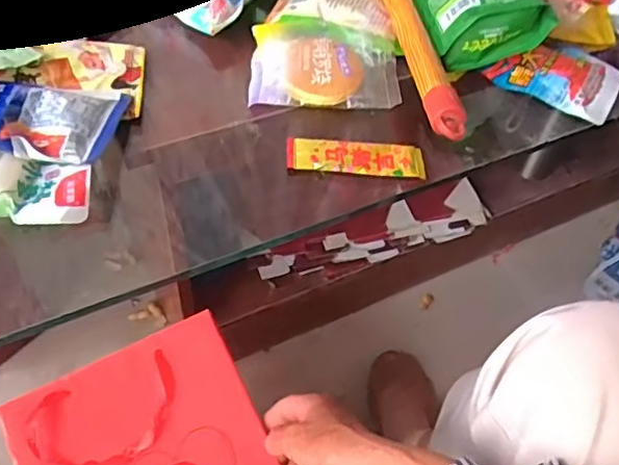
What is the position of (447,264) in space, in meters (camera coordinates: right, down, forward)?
(0.218, 0.051, 0.934)

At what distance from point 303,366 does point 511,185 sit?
0.468 m

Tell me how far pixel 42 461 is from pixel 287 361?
0.471m

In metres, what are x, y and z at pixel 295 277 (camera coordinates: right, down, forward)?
(-0.019, 0.063, 0.834)

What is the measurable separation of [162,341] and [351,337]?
0.478 meters

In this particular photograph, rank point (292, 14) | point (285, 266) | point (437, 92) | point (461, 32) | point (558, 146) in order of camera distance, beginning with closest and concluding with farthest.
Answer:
1. point (437, 92)
2. point (461, 32)
3. point (292, 14)
4. point (285, 266)
5. point (558, 146)

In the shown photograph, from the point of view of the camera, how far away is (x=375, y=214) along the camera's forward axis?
877 mm

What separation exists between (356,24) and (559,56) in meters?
0.192

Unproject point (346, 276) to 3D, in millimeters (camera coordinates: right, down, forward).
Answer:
(54, 63, 848)

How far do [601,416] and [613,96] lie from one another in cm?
32.4

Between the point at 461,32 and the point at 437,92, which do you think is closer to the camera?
the point at 437,92

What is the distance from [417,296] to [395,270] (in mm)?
111

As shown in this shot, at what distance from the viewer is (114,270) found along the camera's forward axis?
3.098ft

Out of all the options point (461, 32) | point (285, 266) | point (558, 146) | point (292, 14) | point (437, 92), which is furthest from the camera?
point (558, 146)

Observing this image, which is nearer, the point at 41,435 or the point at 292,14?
the point at 41,435

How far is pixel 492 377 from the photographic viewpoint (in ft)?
1.441

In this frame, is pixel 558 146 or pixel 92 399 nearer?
pixel 92 399

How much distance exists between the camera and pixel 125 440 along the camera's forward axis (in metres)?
0.478

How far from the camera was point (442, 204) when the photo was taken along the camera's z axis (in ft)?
2.984

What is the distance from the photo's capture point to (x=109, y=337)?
2.874 feet

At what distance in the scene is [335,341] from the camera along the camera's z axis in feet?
3.057

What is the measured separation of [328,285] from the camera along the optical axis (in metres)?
0.835

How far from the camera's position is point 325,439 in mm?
409
